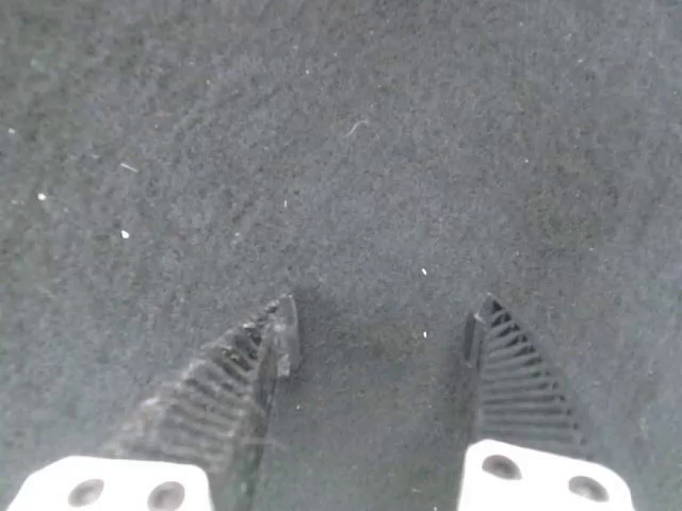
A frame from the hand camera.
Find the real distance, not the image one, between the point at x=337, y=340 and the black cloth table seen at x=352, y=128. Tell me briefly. roughly 2.2 inches
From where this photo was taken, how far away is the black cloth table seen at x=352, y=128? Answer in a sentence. I'd estimate 4.9 inches.
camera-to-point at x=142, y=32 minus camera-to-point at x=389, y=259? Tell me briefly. Roughly -0.8 inches.
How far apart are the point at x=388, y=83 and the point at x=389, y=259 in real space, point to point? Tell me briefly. approx 1.8 inches
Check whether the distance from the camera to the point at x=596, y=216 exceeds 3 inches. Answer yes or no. yes
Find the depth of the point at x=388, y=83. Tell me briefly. Depth: 4.9 inches.
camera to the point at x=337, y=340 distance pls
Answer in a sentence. It's about 5.1 inches away.
